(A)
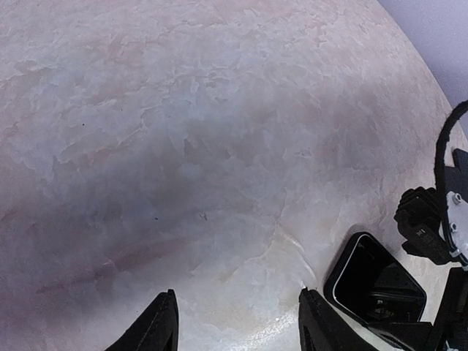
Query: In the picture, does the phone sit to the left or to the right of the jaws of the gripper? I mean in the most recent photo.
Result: Right.
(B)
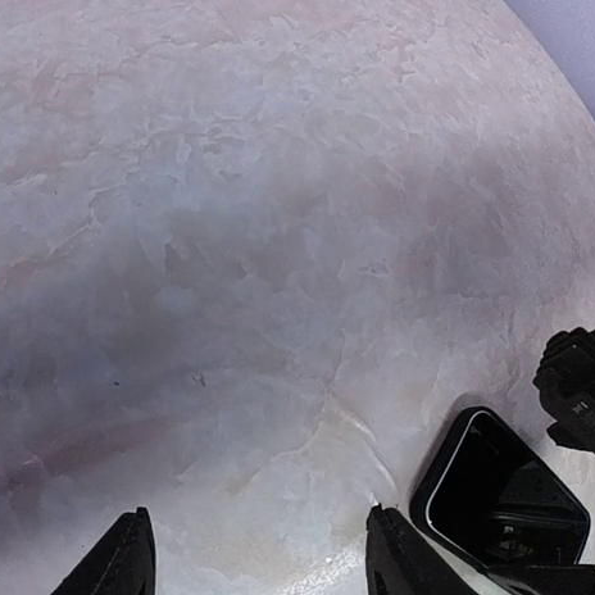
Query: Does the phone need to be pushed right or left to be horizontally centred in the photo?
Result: Left.
